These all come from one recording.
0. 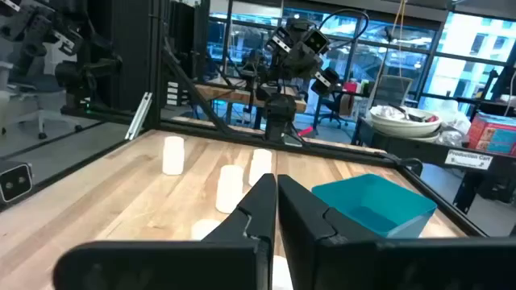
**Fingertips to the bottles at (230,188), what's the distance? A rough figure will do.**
317 millimetres

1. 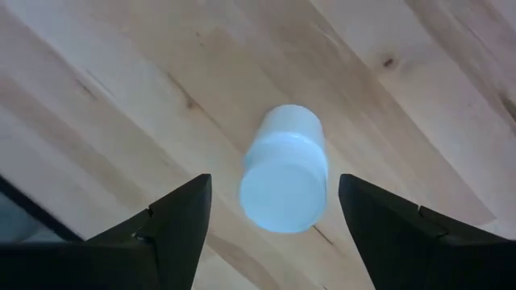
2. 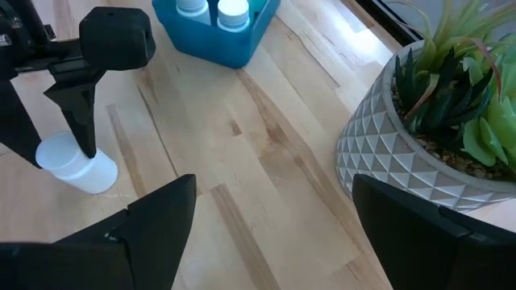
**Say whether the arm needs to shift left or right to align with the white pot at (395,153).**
Right

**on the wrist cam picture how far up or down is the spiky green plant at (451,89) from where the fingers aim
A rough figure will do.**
Up 31 millimetres

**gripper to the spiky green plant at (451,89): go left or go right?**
Right

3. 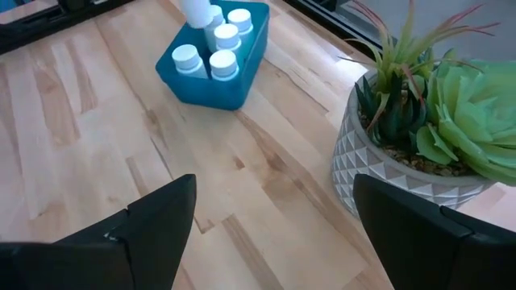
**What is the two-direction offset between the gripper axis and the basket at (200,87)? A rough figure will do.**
Left 87 millimetres; up 1 millimetre

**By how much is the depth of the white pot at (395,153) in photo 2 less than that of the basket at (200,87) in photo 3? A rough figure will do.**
177 millimetres

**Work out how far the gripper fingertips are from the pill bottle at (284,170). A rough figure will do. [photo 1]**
15 millimetres

